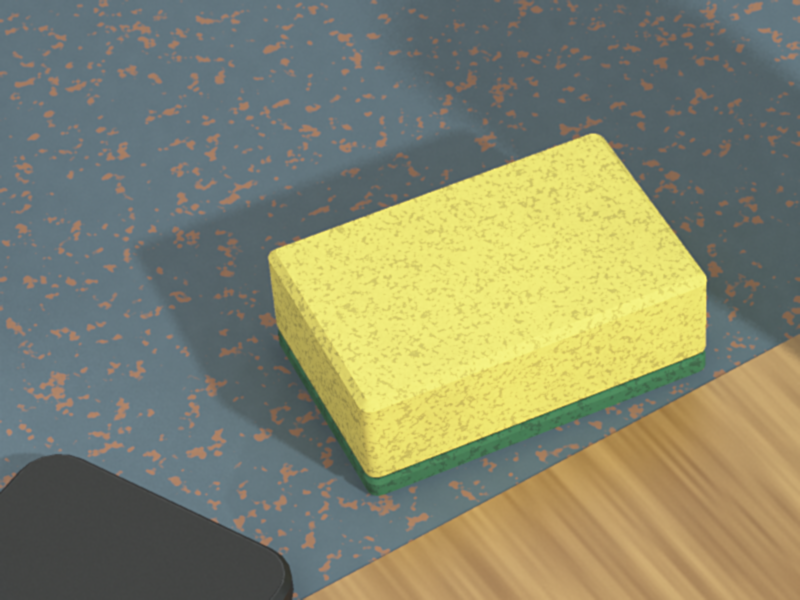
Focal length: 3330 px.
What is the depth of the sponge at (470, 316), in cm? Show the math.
True size ≈ 9.9 cm
Endpoints: (302, 382), (676, 236)
Size in pixels = sqrt((676 - 302)^2 + (382 - 236)^2) = 401 px
Depth = focal length * true size / size in pixels = 3330 * 9.9 / 401 = 82.2 cm
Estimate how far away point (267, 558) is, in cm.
78.3
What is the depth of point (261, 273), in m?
0.859
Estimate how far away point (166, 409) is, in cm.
82.9
